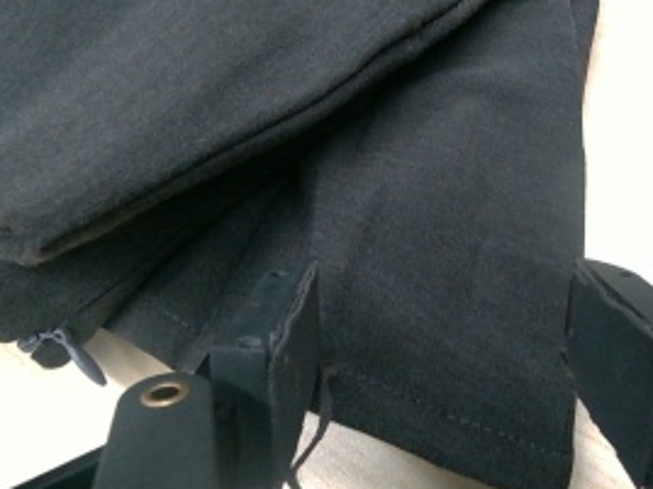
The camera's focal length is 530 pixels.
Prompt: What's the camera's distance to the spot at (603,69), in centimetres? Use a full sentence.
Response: In this image, the depth of the spot at (603,69) is roughly 16.4 cm.

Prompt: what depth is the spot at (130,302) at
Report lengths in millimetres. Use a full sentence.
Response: From the lens, the spot at (130,302) is about 133 mm away.

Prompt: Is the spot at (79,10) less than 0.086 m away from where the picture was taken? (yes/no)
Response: no

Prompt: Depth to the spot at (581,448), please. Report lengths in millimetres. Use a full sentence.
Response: The spot at (581,448) lies at roughly 92 mm from the camera.

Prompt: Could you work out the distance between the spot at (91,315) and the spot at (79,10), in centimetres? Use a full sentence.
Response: In the real scene, the spot at (91,315) and the spot at (79,10) are separated by 10.7 cm, point to point.

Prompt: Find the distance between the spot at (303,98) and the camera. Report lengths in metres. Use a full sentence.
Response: The distance from the camera to the spot at (303,98) is 0.131 m.

